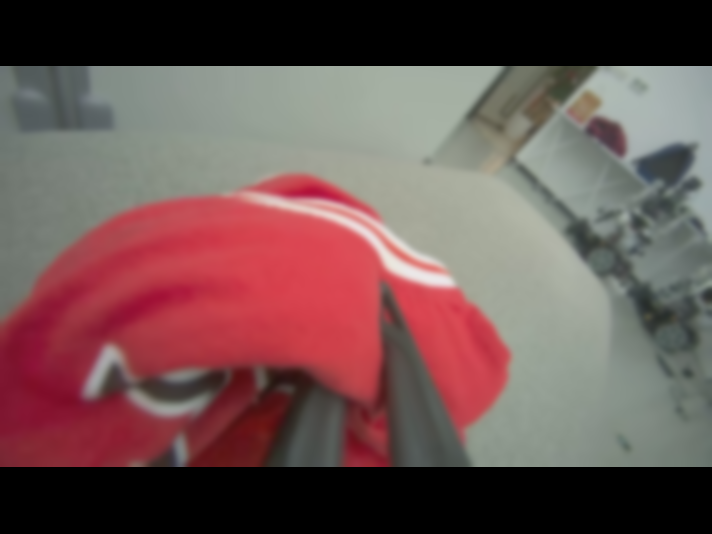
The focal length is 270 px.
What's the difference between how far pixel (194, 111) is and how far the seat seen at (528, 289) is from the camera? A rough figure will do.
0.1 m
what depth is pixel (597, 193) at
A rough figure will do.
2.8 m
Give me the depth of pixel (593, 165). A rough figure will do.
2.8 m
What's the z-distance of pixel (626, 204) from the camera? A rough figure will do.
2.3 m
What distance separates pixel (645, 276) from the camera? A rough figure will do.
2.3 m
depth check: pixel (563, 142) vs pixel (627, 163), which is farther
pixel (563, 142)
